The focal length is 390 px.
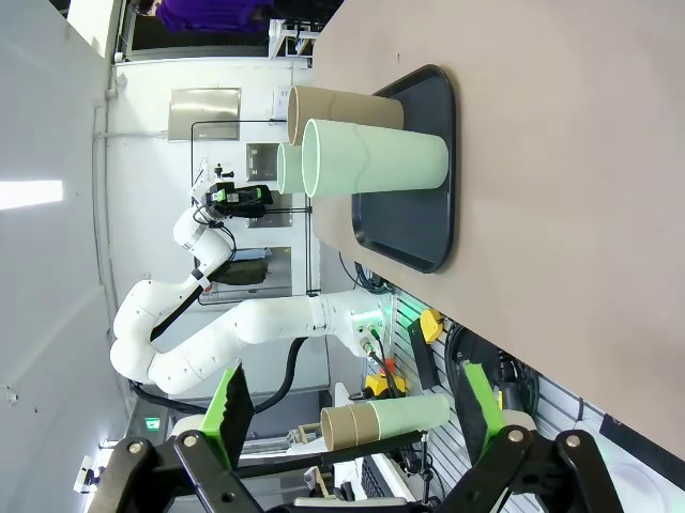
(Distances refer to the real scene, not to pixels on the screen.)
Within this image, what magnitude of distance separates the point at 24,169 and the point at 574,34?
10.056ft

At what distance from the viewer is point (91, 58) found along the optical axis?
2.925 meters

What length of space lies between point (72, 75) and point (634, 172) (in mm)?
3965

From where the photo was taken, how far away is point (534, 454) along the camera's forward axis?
0.089m

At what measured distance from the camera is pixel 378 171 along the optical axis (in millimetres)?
407

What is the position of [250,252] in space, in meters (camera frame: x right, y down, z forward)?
(-1.109, -0.162, 4.353)

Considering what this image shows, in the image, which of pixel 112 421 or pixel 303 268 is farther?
pixel 303 268

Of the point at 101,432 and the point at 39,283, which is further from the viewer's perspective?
the point at 101,432

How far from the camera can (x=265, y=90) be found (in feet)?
13.323

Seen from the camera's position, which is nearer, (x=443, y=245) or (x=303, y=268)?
(x=443, y=245)

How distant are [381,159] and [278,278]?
13.725 feet

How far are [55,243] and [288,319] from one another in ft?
9.127

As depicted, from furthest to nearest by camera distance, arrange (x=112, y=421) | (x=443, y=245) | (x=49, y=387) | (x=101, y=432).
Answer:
(x=112, y=421)
(x=101, y=432)
(x=49, y=387)
(x=443, y=245)

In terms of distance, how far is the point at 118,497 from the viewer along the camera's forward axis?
0.074 meters

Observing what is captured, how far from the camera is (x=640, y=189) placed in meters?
0.208

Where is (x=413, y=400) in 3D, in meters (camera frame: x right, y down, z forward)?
(0.130, 0.263, 0.729)

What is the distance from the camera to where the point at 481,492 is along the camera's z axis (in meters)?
0.075

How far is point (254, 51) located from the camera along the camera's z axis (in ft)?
13.089

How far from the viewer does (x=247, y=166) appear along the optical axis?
4116 millimetres

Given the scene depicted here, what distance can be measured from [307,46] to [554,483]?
3778 millimetres

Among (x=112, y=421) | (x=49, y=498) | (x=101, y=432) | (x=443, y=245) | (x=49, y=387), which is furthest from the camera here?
(x=112, y=421)

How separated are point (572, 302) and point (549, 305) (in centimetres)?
2.7

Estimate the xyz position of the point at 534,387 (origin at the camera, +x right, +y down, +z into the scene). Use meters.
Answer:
(0.268, 0.173, 0.496)
